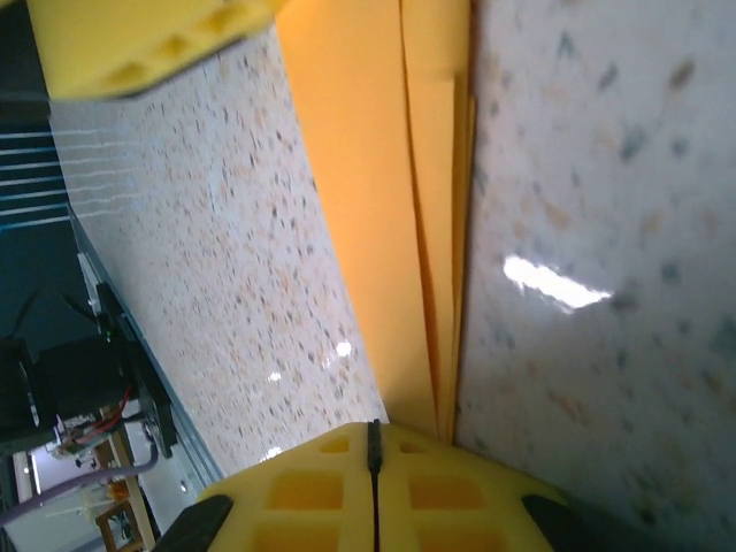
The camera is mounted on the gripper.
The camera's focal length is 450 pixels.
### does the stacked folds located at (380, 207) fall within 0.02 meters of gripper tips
no

